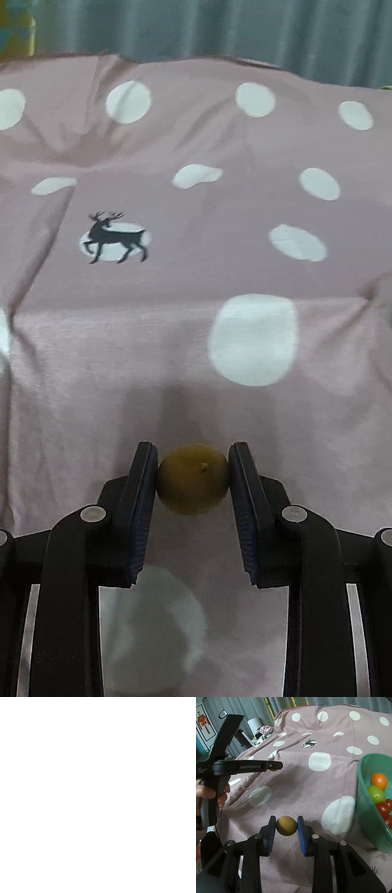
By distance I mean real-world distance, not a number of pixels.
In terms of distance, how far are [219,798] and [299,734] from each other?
21.76 inches

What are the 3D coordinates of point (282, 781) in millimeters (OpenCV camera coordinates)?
(-31, -38, 253)

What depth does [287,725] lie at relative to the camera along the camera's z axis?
1.757ft

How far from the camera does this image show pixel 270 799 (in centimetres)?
22.0

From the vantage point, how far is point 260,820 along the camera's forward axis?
18.6 cm

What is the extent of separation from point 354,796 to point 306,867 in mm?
131

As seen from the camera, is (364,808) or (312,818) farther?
(312,818)

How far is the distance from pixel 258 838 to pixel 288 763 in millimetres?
270

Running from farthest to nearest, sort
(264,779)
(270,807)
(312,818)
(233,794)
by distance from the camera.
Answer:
(264,779)
(233,794)
(270,807)
(312,818)

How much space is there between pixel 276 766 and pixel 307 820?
0.126m

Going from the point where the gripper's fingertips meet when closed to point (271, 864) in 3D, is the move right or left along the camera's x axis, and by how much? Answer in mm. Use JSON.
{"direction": "left", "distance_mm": 21}

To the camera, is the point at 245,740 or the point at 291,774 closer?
the point at 291,774

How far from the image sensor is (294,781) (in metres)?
0.243

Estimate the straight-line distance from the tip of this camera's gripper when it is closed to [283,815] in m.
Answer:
0.056

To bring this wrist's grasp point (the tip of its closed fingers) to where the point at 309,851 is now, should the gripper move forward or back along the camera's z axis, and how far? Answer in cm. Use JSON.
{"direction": "back", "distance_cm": 6.5}

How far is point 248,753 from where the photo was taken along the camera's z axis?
18.00 inches

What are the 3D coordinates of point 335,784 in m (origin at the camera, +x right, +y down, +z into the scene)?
(0.092, -0.023, 0.191)

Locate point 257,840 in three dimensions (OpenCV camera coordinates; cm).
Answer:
(-3.1, 4.0, 6.8)

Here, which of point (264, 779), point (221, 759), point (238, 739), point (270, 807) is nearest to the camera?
point (221, 759)

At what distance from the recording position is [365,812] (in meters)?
0.094

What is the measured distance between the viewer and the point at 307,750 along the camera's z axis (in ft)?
1.061

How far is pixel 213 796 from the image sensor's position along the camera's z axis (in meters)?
0.112

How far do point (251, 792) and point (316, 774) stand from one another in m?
0.194

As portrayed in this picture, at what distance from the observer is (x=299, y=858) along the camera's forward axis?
10.7 cm

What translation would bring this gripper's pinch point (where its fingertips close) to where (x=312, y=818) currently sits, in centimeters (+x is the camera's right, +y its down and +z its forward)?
(4.1, 0.5, 3.1)

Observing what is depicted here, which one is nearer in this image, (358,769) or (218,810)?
(358,769)

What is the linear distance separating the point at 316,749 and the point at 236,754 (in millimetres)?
2254
